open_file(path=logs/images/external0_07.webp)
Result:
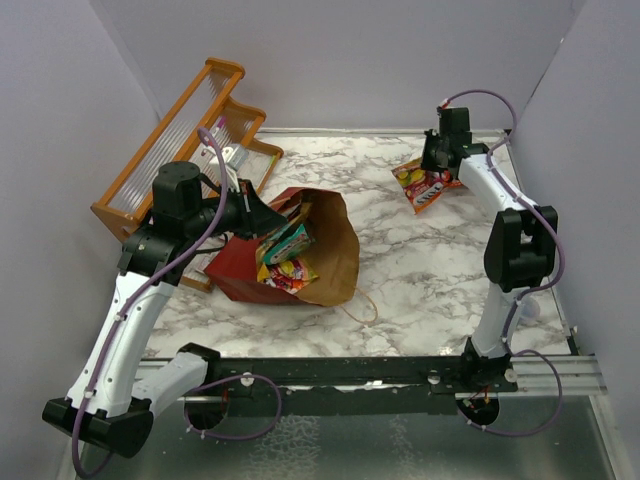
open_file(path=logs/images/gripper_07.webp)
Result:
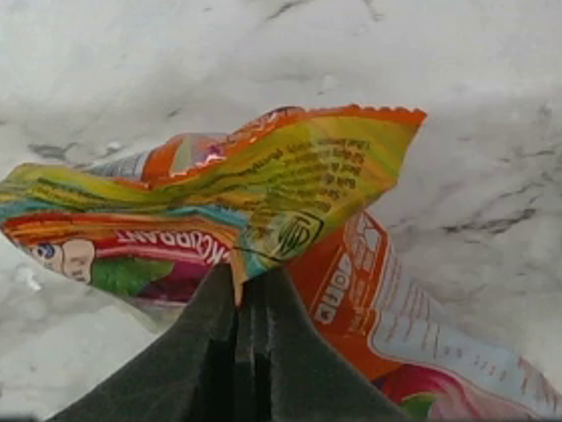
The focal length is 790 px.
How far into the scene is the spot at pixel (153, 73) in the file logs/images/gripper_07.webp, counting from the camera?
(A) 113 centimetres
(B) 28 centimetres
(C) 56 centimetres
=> B
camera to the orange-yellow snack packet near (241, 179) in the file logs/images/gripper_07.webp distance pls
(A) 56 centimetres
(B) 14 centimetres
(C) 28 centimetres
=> B
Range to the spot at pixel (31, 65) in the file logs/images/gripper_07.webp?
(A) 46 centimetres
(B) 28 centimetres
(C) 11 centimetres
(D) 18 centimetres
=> B
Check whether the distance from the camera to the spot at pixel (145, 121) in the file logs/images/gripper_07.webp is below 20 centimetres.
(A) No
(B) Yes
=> A
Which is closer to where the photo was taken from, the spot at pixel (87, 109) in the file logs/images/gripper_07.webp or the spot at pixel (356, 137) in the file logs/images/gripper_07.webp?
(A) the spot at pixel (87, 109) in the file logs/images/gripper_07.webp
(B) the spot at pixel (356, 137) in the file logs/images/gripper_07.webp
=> B
